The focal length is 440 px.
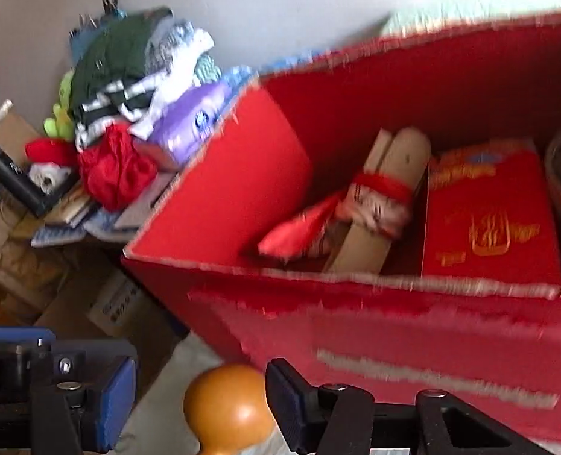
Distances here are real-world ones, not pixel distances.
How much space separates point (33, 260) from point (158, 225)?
3.571 ft

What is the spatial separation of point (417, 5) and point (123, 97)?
0.512m

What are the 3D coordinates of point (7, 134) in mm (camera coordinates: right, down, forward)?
(-741, -274, 1062)

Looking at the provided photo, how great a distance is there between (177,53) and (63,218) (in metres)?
0.355

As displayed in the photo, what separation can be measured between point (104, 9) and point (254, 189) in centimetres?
83.1

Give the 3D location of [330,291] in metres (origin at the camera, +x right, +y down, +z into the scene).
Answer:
(0.018, 0.023, 0.163)

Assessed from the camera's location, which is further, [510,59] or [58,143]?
[58,143]

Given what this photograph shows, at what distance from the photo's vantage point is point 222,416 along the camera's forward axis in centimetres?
23.6

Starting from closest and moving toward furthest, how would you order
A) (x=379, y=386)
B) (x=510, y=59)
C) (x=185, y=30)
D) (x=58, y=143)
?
(x=379, y=386) < (x=510, y=59) < (x=185, y=30) < (x=58, y=143)

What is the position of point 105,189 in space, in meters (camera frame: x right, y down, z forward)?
(-0.268, -0.061, 0.657)

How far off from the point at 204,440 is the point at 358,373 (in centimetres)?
10.1

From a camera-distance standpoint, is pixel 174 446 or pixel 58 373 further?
pixel 174 446

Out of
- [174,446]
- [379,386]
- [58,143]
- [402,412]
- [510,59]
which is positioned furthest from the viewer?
[58,143]

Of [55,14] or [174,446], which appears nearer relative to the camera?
[174,446]

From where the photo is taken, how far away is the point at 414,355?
170mm

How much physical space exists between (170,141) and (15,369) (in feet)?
1.719

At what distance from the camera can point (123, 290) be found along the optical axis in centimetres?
137.4

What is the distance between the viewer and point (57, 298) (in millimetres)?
1204

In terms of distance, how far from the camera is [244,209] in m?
0.326

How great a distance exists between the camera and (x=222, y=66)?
3.133ft

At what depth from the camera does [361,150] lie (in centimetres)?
36.0

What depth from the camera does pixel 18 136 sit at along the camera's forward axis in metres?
1.083

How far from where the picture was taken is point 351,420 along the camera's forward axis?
8.1 cm
